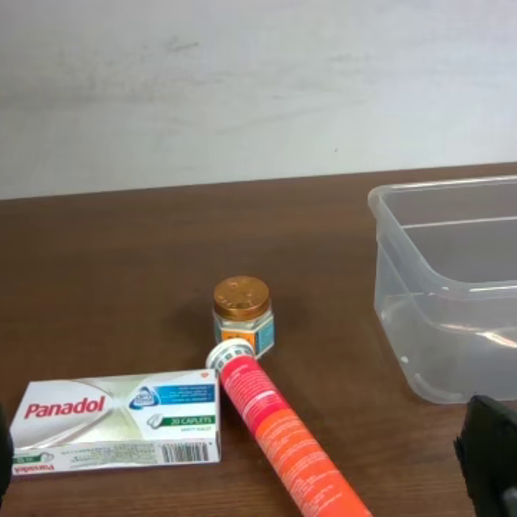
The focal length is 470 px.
Operator: Operator question: how far should I jog the arm left/right and up/down to center on the orange tube at (x=322, y=487)?
A: right by 4.1 cm / up by 12.5 cm
B: left by 4.1 cm / down by 12.5 cm
C: left by 4.1 cm / up by 12.5 cm
D: right by 4.1 cm / down by 12.5 cm
Robot: D
Operator: Tool tip moves 20 cm along its heading. Still short of the orange tube at (x=322, y=487) afterwards?
A: Yes
B: No
Robot: B
Operator: what sideways move puts the gripper in line with the box at (x=128, y=421)?
A: right by 6.2 cm
B: left by 6.2 cm
Robot: B
Operator: How far must the jaws travel forward to reach the level of the jar at (x=243, y=315)?
A: 19.8 cm
B: 13.8 cm
Robot: A
Operator: Need depth of the box at (x=128, y=421) from the camera.
A: 40.2 cm
B: 26.6 cm
Robot: B
